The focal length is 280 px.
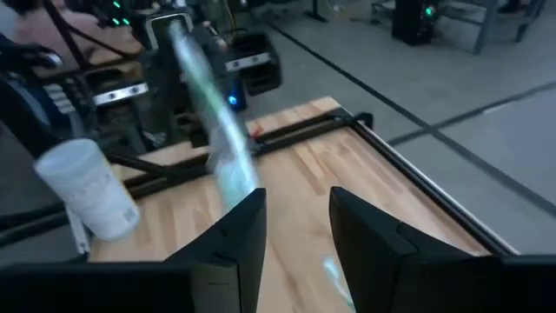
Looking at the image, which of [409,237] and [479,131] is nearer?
[409,237]

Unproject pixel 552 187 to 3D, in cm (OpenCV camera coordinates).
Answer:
(154.9, 18.5, 157.0)

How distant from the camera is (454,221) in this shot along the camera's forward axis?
0.558 meters

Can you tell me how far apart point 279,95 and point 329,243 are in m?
2.331

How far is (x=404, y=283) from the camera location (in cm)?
6.1

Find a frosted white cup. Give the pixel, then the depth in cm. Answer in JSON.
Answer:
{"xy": [87, 187], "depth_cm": 53.3}

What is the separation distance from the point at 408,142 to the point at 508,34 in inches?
91.09

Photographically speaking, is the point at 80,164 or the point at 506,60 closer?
the point at 80,164

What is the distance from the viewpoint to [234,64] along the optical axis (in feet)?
0.882

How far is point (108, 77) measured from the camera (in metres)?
0.264

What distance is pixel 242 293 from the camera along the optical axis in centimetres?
6.5

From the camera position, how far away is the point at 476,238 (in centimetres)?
52.2

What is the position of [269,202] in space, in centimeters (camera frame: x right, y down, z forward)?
(-1.6, 11.0, 65.6)

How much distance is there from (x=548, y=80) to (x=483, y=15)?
0.876 meters

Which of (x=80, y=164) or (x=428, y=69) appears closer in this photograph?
(x=80, y=164)

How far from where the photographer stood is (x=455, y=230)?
54.2cm

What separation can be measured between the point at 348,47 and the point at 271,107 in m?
1.530

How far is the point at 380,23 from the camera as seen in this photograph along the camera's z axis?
3952 millimetres
